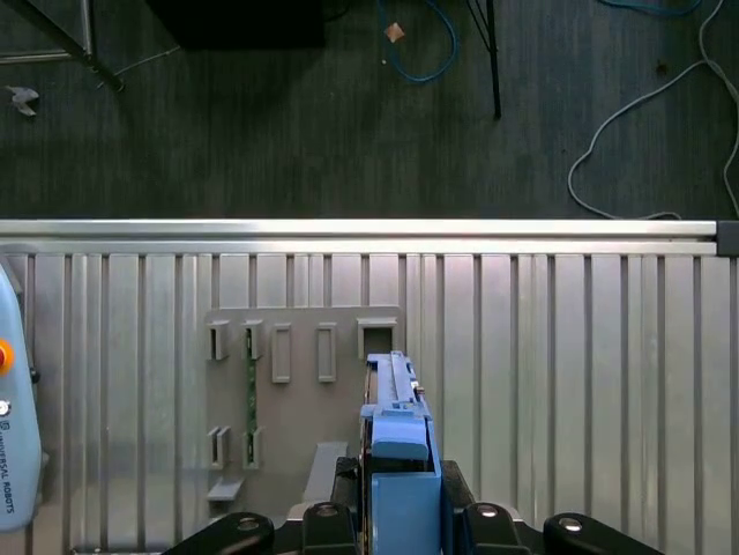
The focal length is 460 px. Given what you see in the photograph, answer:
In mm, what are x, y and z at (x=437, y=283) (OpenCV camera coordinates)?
(72, 1, 489)

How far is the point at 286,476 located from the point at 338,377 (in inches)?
4.65

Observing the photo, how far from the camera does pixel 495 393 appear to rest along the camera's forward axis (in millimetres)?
485

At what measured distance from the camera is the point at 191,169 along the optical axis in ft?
4.287

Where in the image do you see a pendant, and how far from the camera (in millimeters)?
[17,429], 441 millimeters

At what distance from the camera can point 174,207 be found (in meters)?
1.304

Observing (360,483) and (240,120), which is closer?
(360,483)

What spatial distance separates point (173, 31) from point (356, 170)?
0.622 metres

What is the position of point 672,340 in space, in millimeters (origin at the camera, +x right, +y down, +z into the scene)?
(327, 62, 488)

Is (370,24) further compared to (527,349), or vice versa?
(370,24)

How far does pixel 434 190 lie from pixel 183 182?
0.724 m

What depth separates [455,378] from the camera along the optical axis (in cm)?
48.5

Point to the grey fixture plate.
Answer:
(303, 348)

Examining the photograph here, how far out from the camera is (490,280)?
1.601ft

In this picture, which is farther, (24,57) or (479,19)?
(479,19)

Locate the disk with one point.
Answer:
(393, 399)

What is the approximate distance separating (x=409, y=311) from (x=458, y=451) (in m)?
0.158

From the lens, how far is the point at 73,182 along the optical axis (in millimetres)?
1305

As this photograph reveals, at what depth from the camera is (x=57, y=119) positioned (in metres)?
1.308

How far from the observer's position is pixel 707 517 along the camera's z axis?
48.6 centimetres
